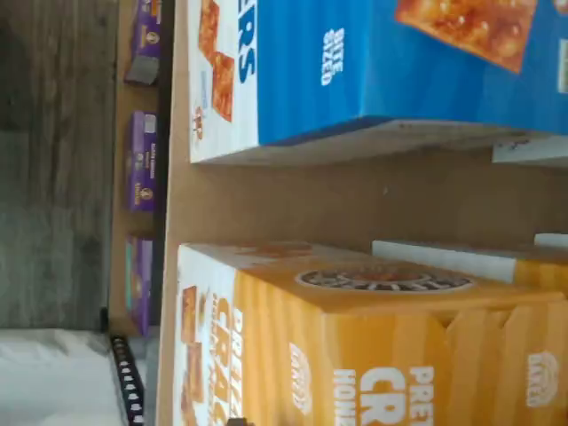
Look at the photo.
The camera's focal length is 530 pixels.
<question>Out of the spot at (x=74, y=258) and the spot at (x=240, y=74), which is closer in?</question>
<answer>spot at (x=240, y=74)</answer>
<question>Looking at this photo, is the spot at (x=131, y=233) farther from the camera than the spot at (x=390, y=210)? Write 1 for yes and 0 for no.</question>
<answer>1</answer>
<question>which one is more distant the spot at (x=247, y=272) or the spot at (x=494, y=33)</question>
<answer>spot at (x=247, y=272)</answer>
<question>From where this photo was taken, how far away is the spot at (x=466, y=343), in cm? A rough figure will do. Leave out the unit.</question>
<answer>12</answer>
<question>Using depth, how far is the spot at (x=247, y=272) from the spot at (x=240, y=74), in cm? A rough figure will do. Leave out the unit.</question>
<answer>8</answer>
